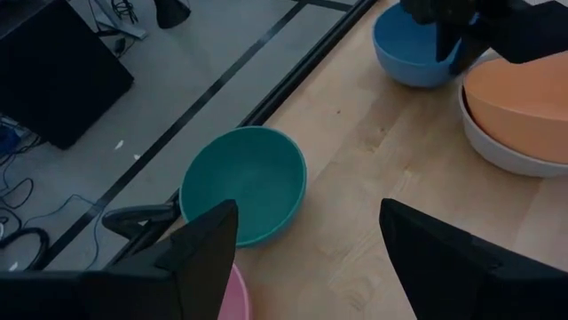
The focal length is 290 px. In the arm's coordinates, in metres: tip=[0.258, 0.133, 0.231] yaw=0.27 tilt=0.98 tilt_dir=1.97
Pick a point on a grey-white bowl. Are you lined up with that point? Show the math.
Grey-white bowl: at (516, 163)
Going straight down, the gripper lands at: (341, 311)
Offset right in the image ≈ 0.195 m
Offset up in the image ≈ 0.122 m
Image right, in the arm's axes = (cos(yaw), sin(yaw)) = (cos(0.27), sin(0.27)) = (0.964, 0.267)
Image up, in the arm's axes = (-sin(yaw), cos(yaw)) = (-0.267, 0.964)
Move = offset right * image right + offset up * image up = 0.195 * (0.964, 0.267) + 0.122 * (-0.267, 0.964) = (0.155, 0.170) m
Goal = tip + move = (0.258, 0.133) + (0.155, 0.170) = (0.413, 0.303) m
Length of the move = sqrt(0.155^2 + 0.170^2) = 0.230 m
Lined up (within 0.02 m)? 0.230 >= 0.02, so no
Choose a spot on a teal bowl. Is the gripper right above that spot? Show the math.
Teal bowl: at (247, 169)
Going straight down, the gripper lands at: (341, 311)
Offset right in the image ≈ -0.112 m
Offset up in the image ≈ 0.181 m
Image right, in the arm's axes = (cos(yaw), sin(yaw)) = (cos(0.27), sin(0.27)) = (0.964, 0.267)
Image up, in the arm's axes = (-sin(yaw), cos(yaw)) = (-0.267, 0.964)
Move = offset right * image right + offset up * image up = -0.112 * (0.964, 0.267) + 0.181 * (-0.267, 0.964) = (-0.156, 0.145) m
Goal = tip + move = (0.258, 0.133) + (-0.156, 0.145) = (0.102, 0.278) m
Length of the move = sqrt((-0.156)^2 + 0.145^2) = 0.213 m
Lined up (within 0.02 m)? 0.213 >= 0.02, so no
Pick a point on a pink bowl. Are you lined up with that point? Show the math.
Pink bowl: at (235, 307)
Going straight down, the gripper lands at: (341, 311)
Offset right in the image ≈ -0.108 m
Offset up in the image ≈ 0.003 m
Image right, in the arm's axes = (cos(yaw), sin(yaw)) = (cos(0.27), sin(0.27)) = (0.964, 0.267)
Image up, in the arm's axes = (-sin(yaw), cos(yaw)) = (-0.267, 0.964)
Move = offset right * image right + offset up * image up = -0.108 * (0.964, 0.267) + 0.003 * (-0.267, 0.964) = (-0.105, -0.026) m
Goal = tip + move = (0.258, 0.133) + (-0.105, -0.026) = (0.153, 0.107) m
Length of the move = sqrt((-0.105)^2 + (-0.026)^2) = 0.108 m
Lined up (within 0.02 m)? 0.108 >= 0.02, so no
